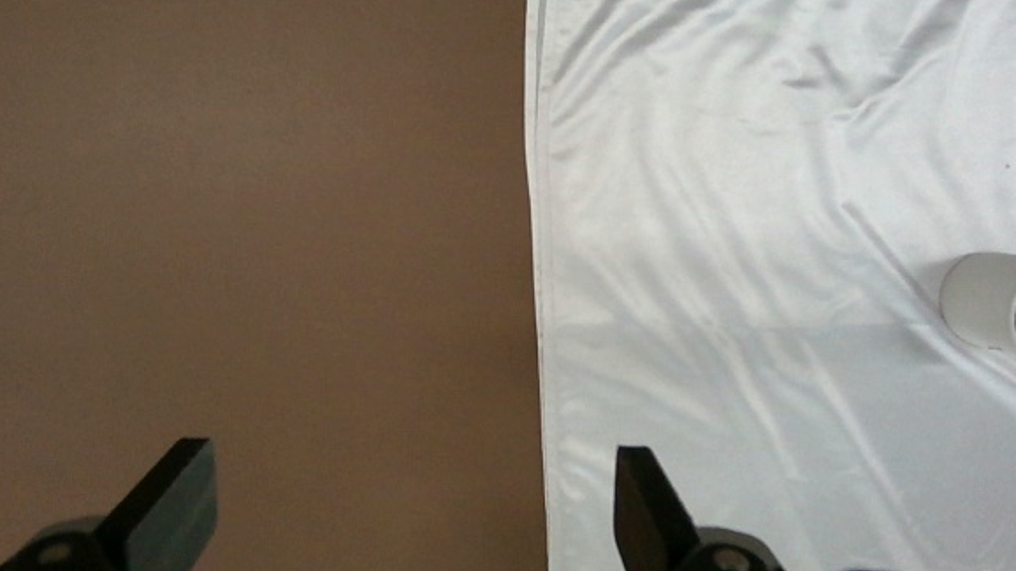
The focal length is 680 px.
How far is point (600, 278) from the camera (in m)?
0.620
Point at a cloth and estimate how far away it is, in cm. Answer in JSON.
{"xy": [735, 195], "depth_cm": 61.9}
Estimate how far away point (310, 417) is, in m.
0.624
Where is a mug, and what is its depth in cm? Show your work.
Location: (985, 301)
Opposite edges: (977, 253), (977, 348)
Span in pixels = 348 - 253 = 95 px
Actual span ≈ 8.6 cm
Distance = focal length · actual span / span in pixels = 680 · 8.6 / 95 = 61.6 cm
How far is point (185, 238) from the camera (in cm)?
61.0
